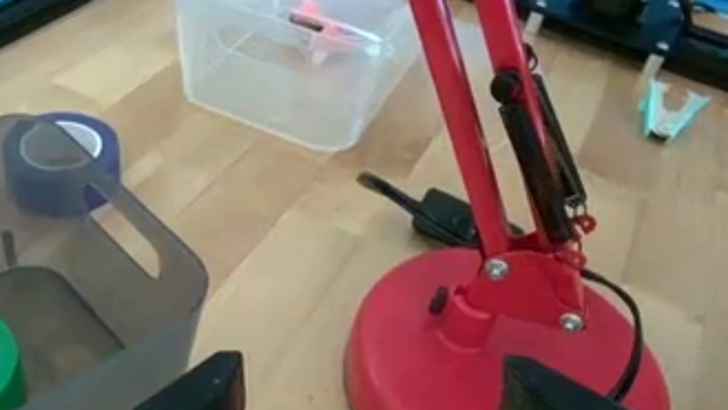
Q1. depth of the surface at [713, 176]
A1. 53.6 centimetres

Q2. For this image, determine the depth of the surface at [58, 251].
A2. 35.0 centimetres

Q3. Estimate depth: the surface at [248, 83].
A3. 45.0 centimetres

